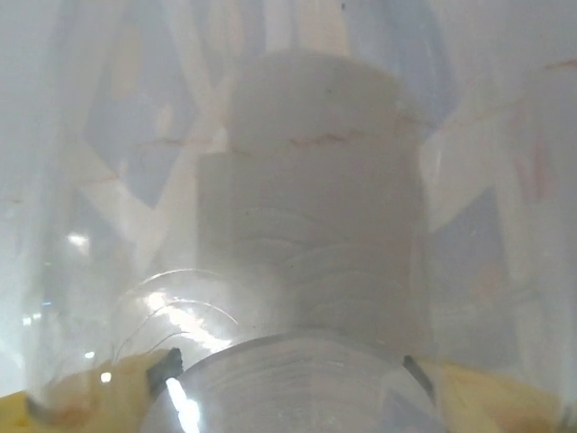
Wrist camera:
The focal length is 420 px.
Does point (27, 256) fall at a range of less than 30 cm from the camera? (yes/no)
Yes.
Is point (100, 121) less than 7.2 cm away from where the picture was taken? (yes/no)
No.
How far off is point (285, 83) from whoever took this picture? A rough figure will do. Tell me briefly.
I'd say 10 cm.
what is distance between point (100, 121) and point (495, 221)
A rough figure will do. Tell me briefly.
approx 11 cm
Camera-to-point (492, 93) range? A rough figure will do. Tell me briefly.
Depth: 10 cm.
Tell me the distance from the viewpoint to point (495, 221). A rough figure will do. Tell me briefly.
11 cm or so.
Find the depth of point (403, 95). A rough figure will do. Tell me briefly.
About 10 cm.
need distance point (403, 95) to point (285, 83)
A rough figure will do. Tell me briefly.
3 cm or so.
